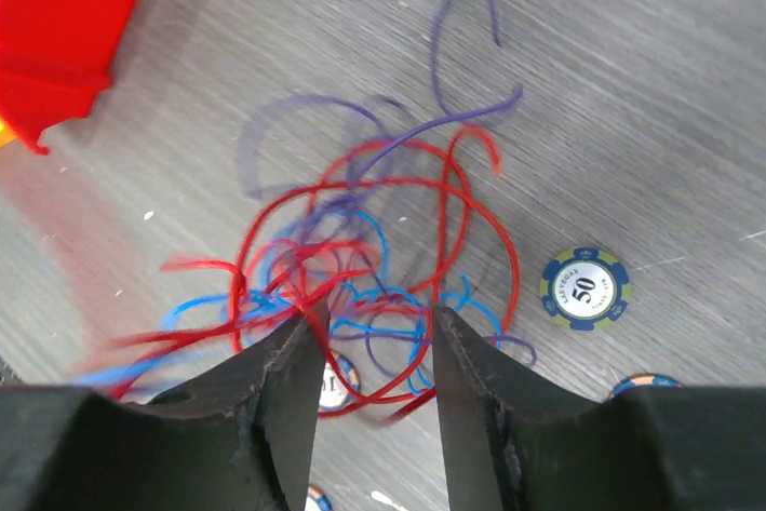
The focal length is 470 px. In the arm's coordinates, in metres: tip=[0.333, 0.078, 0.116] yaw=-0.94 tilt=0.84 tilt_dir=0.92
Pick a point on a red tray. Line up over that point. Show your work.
Red tray: pixel (26, 49)
Going straight down, the gripper lands at: (441, 277)
Gap right in the image ≈ -0.212 m
Gap up in the image ≈ 0.120 m
Image right, in the arm's axes = (cos(yaw), sin(yaw)) = (cos(-0.94), sin(-0.94)) = (0.590, -0.808)
Image up, in the arm's axes = (-sin(yaw), cos(yaw)) = (0.808, 0.590)
Move = gap right × image right + gap up × image up = -0.212 × (0.590, -0.808) + 0.120 × (0.808, 0.590) = (-0.028, 0.242) m
New position = tip + move = (0.333, 0.078) + (-0.028, 0.242) = (0.305, 0.320) m
Distance to move = √((-0.028)² + 0.242²) = 0.244 m
Lined up to begin with (within 0.02 m)? 0.244 ≥ 0.02, so no
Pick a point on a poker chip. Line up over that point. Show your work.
Poker chip: pixel (586, 278)
Going straight down, the gripper lands at: (441, 277)
Gap right in the image ≈ 0.069 m
Gap up in the image ≈ 0.003 m
Image right, in the arm's axes = (cos(yaw), sin(yaw)) = (cos(-0.94), sin(-0.94)) = (0.590, -0.808)
Image up, in the arm's axes = (-sin(yaw), cos(yaw)) = (0.808, 0.590)
Move = gap right × image right + gap up × image up = 0.069 × (0.590, -0.808) + 0.003 × (0.808, 0.590) = (0.043, -0.054) m
New position = tip + move = (0.333, 0.078) + (0.043, -0.054) = (0.376, 0.024) m
Distance to move = √(0.043² + (-0.054)²) = 0.069 m
Lined up to begin with (within 0.02 m)? 0.069 ≥ 0.02, so no
